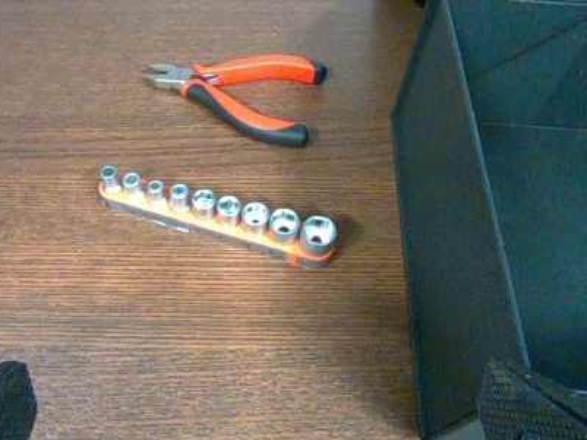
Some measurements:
Report the depth value at the surface at (106,357). Give it in cm.
Answer: 20.0 centimeters.
the surface at (477,322) further from lens than the surface at (144,228)
Return a boolean.
Answer: False
In the actual world, the surface at (106,357) is how far from the surface at (110,296)? Give it in cm.
Answer: 2.9 centimeters.
Find the depth of the surface at (91,91). Give it in cm.
Answer: 28.8 centimeters.
Identify whichever of the surface at (435,179) and the surface at (24,176) lies farther from the camera.
Answer: The surface at (24,176).
How much is the distance from the surface at (91,91) to the surface at (144,228)? Give it in cm.
Answer: 11.1 centimeters.
Estimate how far from the lens the surface at (110,296) is. Give it in cm.
Answer: 21.6 centimeters.
